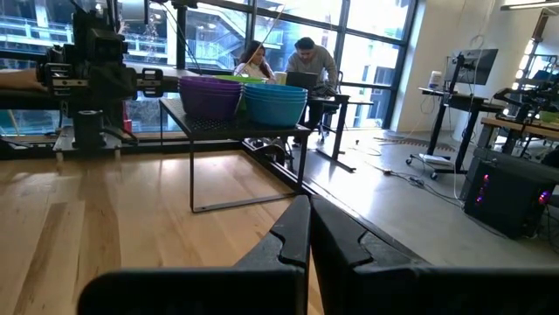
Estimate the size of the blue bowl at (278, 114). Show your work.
Actual size ≈ 9.6 cm
Opposite edges: (247, 111), (300, 114)
Size in pixels = sqrt((300 - 247)^2 + (114 - 111)^2) = 53 px
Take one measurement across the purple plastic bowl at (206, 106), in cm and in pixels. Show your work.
Actual size ≈ 9.7 cm
Opposite edges: (182, 105), (236, 107)
Size in pixels = sqrt((236 - 182)^2 + (107 - 105)^2) = 54 px
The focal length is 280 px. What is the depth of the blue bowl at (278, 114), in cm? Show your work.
Depth = focal length * actual size / size in pixels = 280 * 9.6 / 53 = 50.7 cm
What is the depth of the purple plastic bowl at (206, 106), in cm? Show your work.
Depth = focal length * actual size / size in pixels = 280 * 9.7 / 54 = 50.3 cm
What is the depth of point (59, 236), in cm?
36.8
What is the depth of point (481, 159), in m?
2.444
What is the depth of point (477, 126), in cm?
327.0
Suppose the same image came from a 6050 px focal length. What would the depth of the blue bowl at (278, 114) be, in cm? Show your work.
Depth = focal length * actual size / size in pixels = 6050 * 9.6 / 53 = 1095.8 cm
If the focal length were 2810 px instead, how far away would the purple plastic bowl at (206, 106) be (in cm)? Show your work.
Depth = focal length * actual size / size in pixels = 2810 * 9.7 / 54 = 504.8 cm
